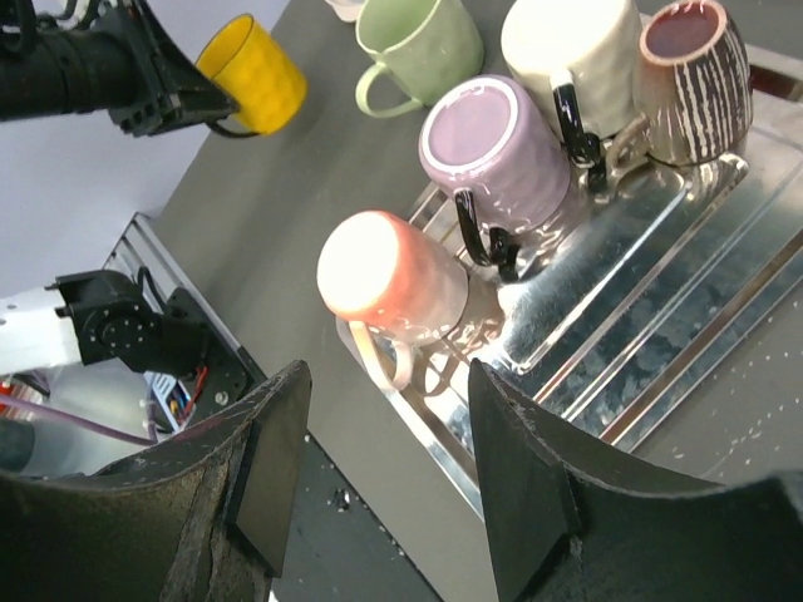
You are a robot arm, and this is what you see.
How long is the yellow mug at pixel column 244, row 62 physically?
A. 7.5 centimetres
B. 11.0 centimetres
C. 16.1 centimetres
B.

will need to grip the yellow mug at pixel column 244, row 62, how wide is it
A. 6.5 centimetres
B. 3.0 centimetres
C. 1.4 centimetres
A.

The cream mug at pixel column 389, row 281 width?
A. 5.6 centimetres
B. 11.4 centimetres
C. 23.4 centimetres
B.

